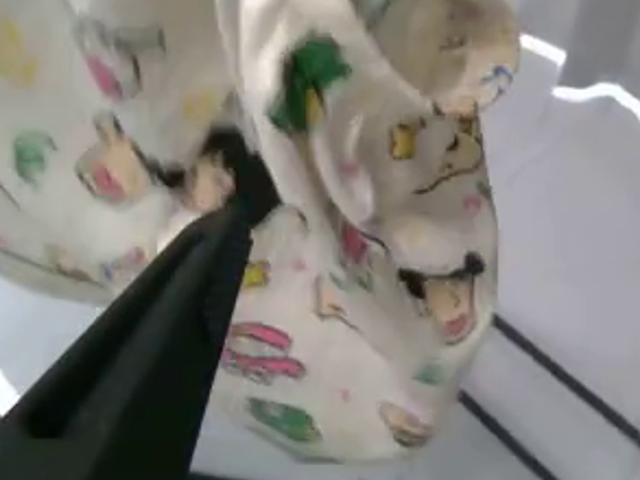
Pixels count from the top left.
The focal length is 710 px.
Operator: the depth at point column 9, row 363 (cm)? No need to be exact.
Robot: Approximately 130 cm.
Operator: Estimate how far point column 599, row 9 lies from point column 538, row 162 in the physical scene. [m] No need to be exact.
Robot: Approximately 0.36 m.
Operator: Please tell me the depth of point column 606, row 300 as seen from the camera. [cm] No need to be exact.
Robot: Approximately 128 cm.
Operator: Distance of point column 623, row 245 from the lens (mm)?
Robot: Approximately 1350 mm.
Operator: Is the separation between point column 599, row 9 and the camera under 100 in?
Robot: Yes.
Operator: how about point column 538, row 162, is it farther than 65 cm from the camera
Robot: Yes.
